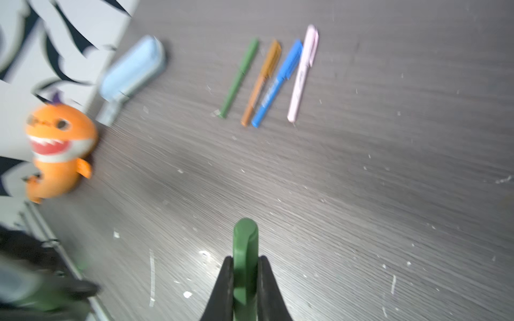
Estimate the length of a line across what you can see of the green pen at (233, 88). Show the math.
Physical span ≈ 14.6 cm
Opposite edges: (220, 117), (257, 38)
Span in the image = √((257 - 220)² + (117 - 38)²) = 87 px
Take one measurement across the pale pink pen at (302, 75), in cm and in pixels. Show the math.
Physical span ≈ 14.3 cm
Opposite edges: (292, 122), (314, 26)
Span in the image = √((314 - 292)² + (122 - 26)²) = 98 px
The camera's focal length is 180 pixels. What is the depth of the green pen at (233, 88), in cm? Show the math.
Distance from the camera = focal length · physical span / span in the image = 180 · 14.6 / 87 = 30.2 cm
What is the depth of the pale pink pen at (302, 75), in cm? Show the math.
Distance from the camera = focal length · physical span / span in the image = 180 · 14.3 / 98 = 26.3 cm
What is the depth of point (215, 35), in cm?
37.0
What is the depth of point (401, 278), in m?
0.179
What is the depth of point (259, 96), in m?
0.295
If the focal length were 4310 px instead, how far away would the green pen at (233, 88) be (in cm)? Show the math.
Distance from the camera = focal length · physical span / span in the image = 4310 · 14.6 / 87 = 723.3 cm
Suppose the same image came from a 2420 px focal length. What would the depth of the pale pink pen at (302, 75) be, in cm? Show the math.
Distance from the camera = focal length · physical span / span in the image = 2420 · 14.3 / 98 = 353.1 cm
